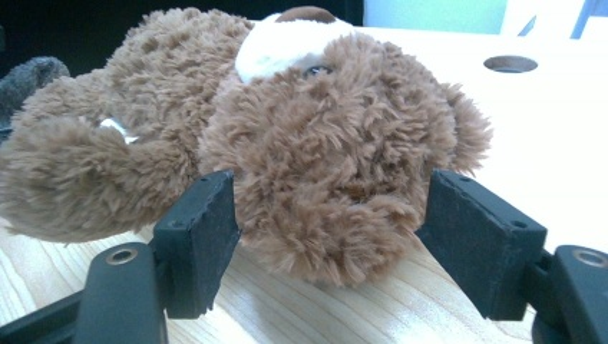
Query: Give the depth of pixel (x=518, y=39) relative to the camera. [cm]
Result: approx. 38.1 cm
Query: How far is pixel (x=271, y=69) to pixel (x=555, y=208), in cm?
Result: approx. 18.1 cm
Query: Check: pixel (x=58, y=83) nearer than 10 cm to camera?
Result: no
